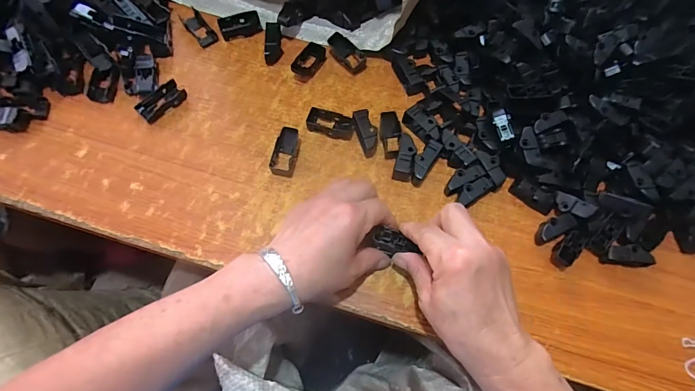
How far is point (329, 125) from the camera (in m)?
0.411
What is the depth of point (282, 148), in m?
0.391
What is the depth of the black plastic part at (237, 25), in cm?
46.8
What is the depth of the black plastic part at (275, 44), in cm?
45.9
